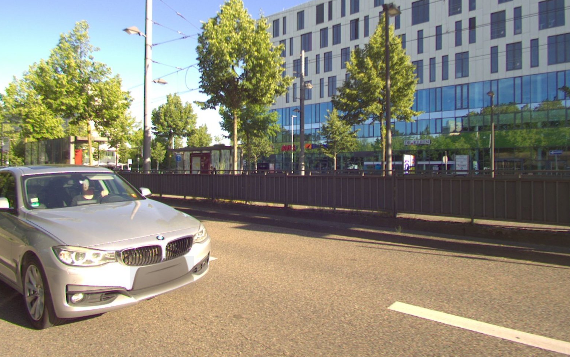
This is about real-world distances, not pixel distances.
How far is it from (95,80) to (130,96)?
1889 mm

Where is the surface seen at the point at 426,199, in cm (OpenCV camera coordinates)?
(274, 38, 737)

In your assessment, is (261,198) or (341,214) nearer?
(341,214)

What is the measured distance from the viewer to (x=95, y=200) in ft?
16.1

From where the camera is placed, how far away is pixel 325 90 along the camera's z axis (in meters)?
51.5

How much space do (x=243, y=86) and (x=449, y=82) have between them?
37129 mm

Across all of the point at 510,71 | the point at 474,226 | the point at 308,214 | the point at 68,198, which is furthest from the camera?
the point at 510,71

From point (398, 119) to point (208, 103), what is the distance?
500 inches

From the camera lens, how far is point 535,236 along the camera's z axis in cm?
620

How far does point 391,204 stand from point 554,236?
267 centimetres

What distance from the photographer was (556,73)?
3596 centimetres

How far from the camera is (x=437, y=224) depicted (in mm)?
7085

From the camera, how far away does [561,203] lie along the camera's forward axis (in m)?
6.10

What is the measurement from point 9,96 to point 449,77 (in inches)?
1622

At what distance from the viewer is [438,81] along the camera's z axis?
42384 mm

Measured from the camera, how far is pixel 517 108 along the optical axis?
38114mm

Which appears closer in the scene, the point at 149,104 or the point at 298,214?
the point at 298,214

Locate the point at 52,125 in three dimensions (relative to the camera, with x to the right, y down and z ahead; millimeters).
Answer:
(-15453, -3433, 23460)

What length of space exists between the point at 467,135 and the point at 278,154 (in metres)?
26.1

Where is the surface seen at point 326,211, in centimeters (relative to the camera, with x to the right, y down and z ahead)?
(95, 74, 860)

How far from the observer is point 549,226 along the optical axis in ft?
20.4

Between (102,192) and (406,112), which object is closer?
(102,192)

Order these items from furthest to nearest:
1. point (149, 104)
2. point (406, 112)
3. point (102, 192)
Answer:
point (406, 112) → point (149, 104) → point (102, 192)
